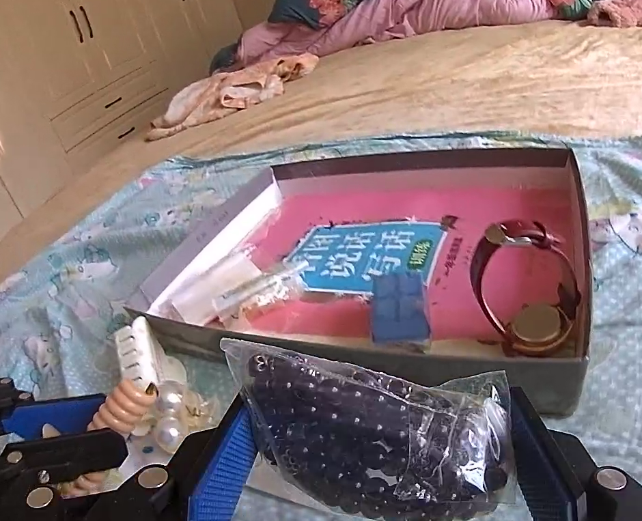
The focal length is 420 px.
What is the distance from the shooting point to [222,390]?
250mm

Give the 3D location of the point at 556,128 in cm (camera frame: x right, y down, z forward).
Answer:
(26.1, -15.6, 40.6)

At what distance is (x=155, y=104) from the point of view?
7.635ft

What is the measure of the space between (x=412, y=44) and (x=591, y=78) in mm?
721

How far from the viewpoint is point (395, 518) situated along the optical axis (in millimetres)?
84

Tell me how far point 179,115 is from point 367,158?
0.928 meters

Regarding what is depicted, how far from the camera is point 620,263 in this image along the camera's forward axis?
21.8 cm

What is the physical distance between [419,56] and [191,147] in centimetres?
58.9

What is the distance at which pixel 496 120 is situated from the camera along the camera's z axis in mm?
466

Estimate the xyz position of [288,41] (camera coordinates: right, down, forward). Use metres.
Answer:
(-0.143, -0.812, 1.409)

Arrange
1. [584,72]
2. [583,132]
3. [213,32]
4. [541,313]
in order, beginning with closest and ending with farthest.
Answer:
[541,313], [583,132], [584,72], [213,32]

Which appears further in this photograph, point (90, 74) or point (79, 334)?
point (90, 74)

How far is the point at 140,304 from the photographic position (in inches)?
11.98

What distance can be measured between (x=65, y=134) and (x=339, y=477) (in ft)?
7.934

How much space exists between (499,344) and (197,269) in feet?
0.836

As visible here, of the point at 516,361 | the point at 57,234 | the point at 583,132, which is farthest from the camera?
the point at 57,234

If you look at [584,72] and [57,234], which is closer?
[584,72]

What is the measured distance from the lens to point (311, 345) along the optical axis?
7.89 inches

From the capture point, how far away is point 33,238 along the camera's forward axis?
2.623 feet

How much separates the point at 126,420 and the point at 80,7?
8.351 ft

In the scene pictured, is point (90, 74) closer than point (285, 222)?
No

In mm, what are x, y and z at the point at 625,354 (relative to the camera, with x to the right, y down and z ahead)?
(153, 46, 168)

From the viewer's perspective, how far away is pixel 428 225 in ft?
1.039
